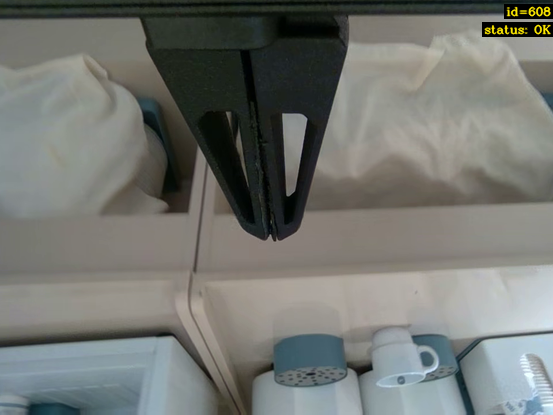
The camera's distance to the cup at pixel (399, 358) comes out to 21.5 inches.
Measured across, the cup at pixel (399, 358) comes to 3.8 inches.
